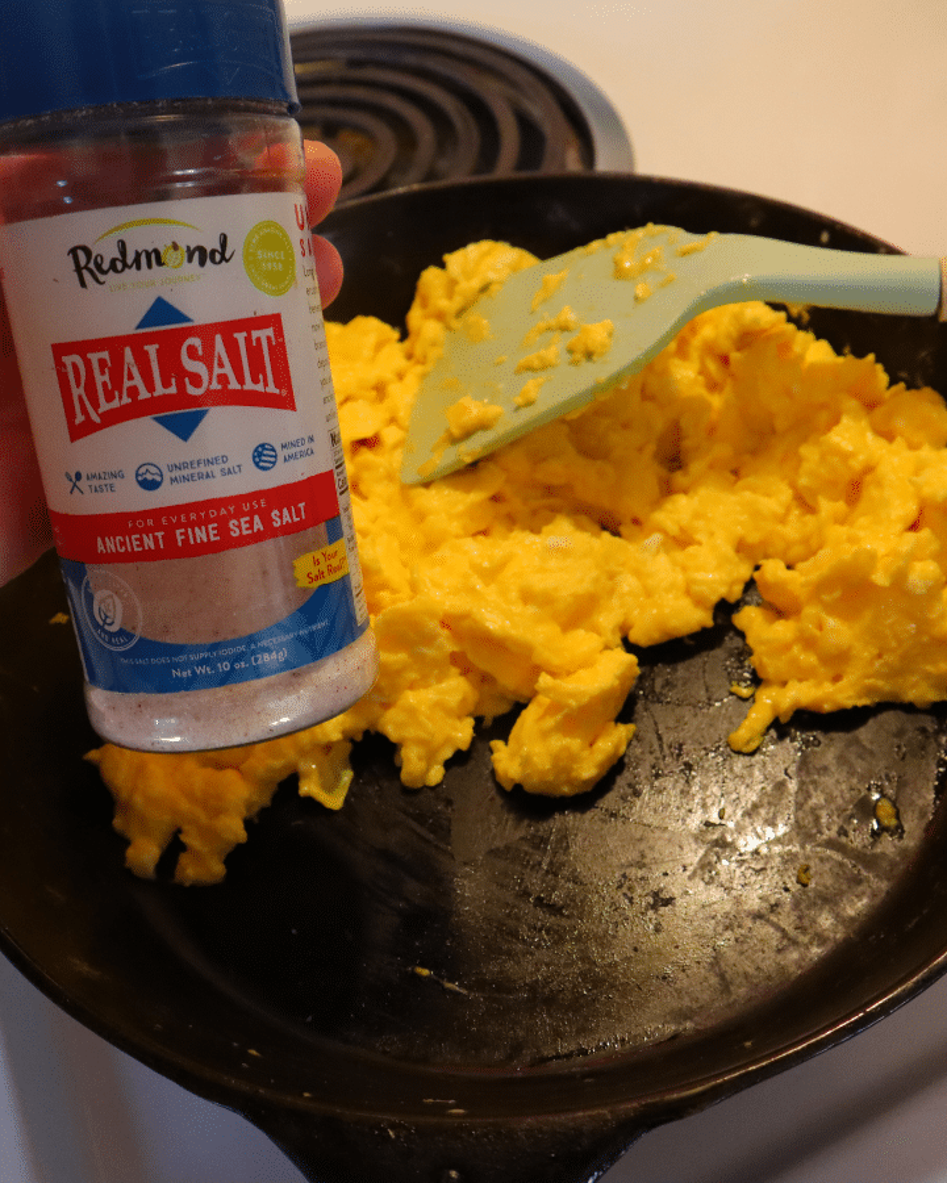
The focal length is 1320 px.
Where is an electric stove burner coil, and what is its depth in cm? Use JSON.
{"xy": [433, 108], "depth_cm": 51.1}
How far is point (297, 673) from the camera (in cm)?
29.2
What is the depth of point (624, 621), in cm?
38.6
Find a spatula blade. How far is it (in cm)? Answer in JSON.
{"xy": [551, 345], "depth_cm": 38.6}
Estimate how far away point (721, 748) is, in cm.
36.7
